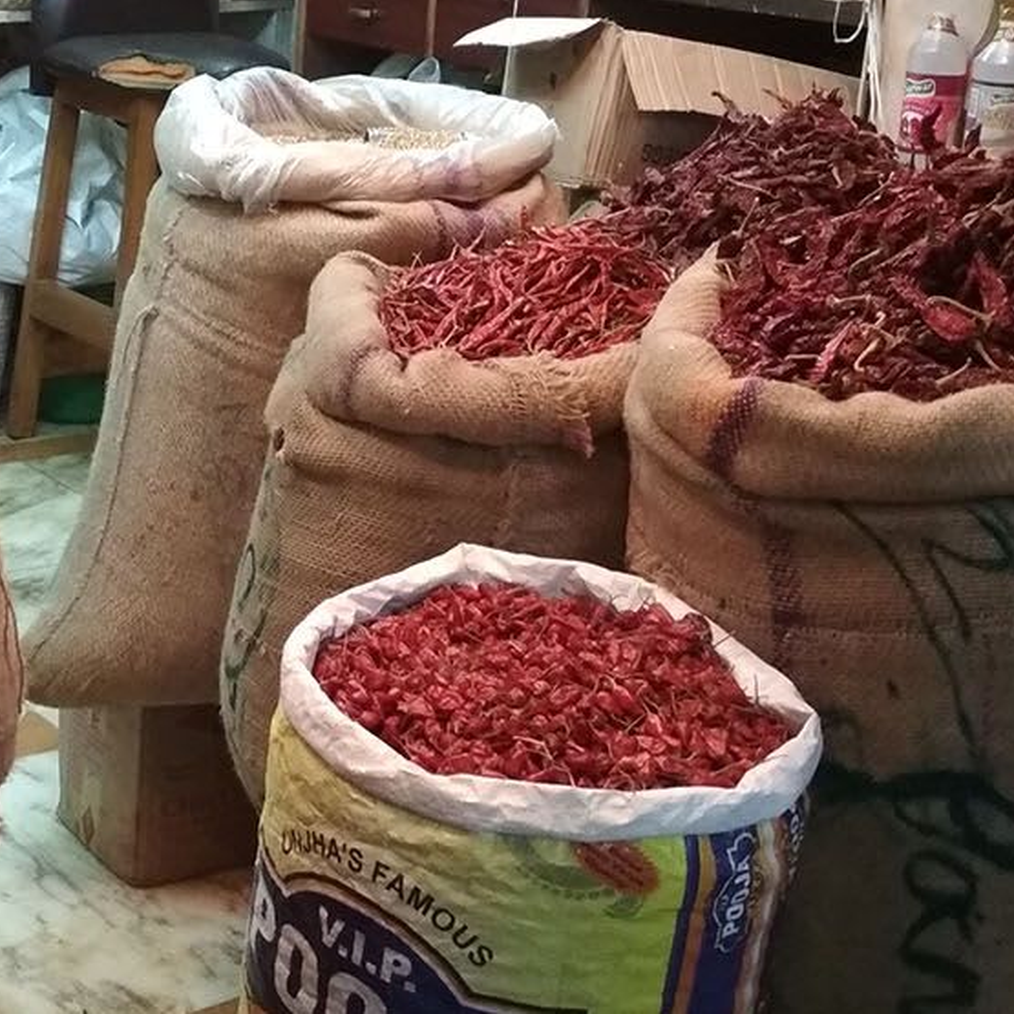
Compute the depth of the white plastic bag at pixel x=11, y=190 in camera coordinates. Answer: Estimated at 4.91 m.
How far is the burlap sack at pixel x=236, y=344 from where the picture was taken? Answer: It's about 3.23 m away.
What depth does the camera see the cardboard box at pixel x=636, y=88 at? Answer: Roughly 3.62 m.
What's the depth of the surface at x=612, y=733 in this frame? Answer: About 2.50 m from the camera.
